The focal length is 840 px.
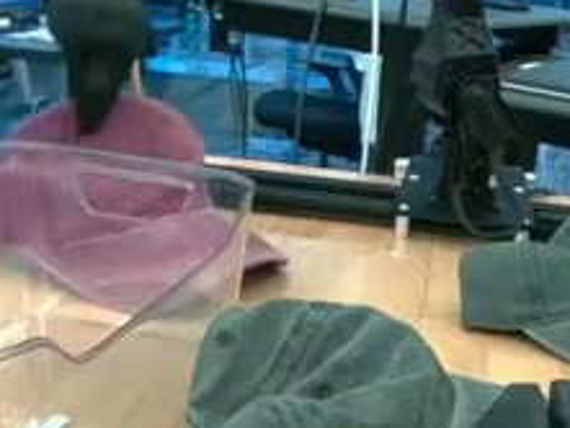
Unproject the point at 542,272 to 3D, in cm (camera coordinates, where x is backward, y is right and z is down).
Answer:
(-55.4, 17.7, 3.9)

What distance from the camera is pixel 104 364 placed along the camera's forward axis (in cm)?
41.4

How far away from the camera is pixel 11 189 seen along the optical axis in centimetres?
61.4

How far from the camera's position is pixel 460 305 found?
585 mm

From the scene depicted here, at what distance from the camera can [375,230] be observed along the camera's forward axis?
74.1 cm

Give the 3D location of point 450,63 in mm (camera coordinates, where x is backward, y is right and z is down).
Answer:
(-687, 137, -124)

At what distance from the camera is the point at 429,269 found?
655 millimetres

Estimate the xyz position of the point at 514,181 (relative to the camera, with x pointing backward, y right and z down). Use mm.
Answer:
(-749, 211, -30)

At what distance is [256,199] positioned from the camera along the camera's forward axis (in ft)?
2.59

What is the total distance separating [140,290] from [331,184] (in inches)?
11.75

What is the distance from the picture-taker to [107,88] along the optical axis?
63.3cm

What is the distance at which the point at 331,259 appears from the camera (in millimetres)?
674

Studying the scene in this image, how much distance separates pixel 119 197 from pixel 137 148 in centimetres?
7.8

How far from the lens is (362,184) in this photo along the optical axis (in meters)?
0.82
